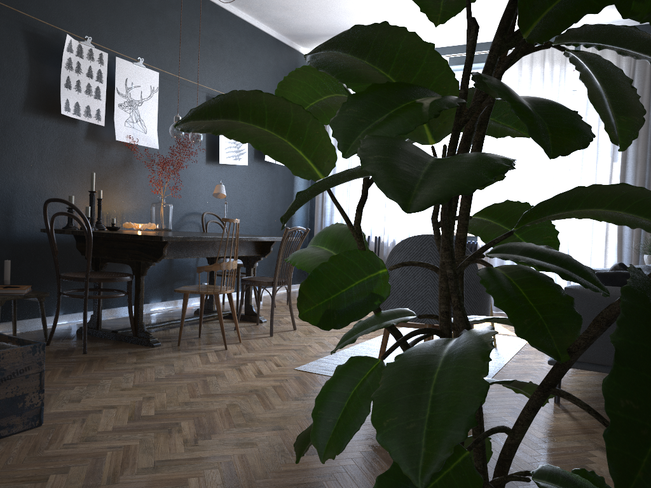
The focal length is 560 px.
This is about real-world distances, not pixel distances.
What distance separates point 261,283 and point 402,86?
362cm

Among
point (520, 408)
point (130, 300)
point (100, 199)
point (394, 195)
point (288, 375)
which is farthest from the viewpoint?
point (100, 199)

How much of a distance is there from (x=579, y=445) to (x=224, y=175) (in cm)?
436

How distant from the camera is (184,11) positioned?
16.8 ft

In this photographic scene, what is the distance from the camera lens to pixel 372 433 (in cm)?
228

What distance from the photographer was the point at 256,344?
384 centimetres

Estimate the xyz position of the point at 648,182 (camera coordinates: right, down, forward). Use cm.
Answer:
(307, -67, 536)

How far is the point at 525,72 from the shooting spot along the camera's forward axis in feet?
19.3

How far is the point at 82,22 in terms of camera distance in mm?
4202

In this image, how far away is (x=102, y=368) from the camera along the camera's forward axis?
3063mm

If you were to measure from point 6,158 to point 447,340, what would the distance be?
3.97 meters

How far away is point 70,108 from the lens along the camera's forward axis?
4048 millimetres

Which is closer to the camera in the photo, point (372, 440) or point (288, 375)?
point (372, 440)

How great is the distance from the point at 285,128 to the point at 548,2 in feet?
1.14

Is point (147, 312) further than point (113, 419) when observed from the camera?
Yes

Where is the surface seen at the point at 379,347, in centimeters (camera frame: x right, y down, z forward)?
(37, 66, 391)

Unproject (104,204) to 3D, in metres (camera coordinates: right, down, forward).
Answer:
(-1.75, -0.39, 4.48)

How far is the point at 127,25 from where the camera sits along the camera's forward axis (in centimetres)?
457

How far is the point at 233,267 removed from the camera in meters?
3.73

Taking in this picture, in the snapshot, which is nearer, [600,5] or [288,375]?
[600,5]

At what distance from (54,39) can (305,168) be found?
13.0 feet

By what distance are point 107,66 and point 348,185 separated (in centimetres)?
320

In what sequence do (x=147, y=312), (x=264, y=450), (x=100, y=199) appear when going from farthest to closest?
(x=147, y=312) → (x=100, y=199) → (x=264, y=450)
